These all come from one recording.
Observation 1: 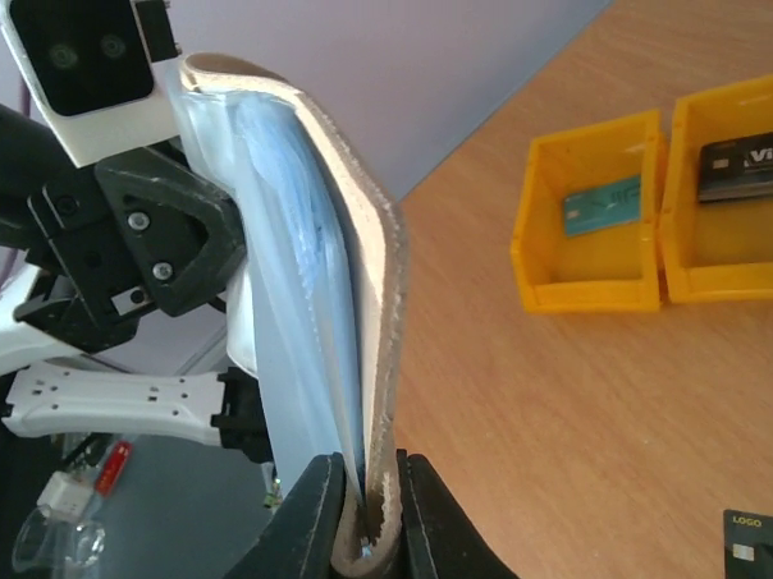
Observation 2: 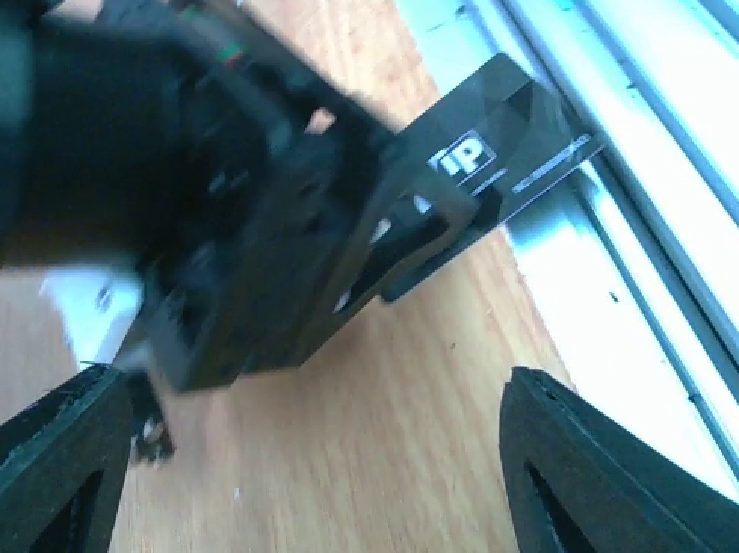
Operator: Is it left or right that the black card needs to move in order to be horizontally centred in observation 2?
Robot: left
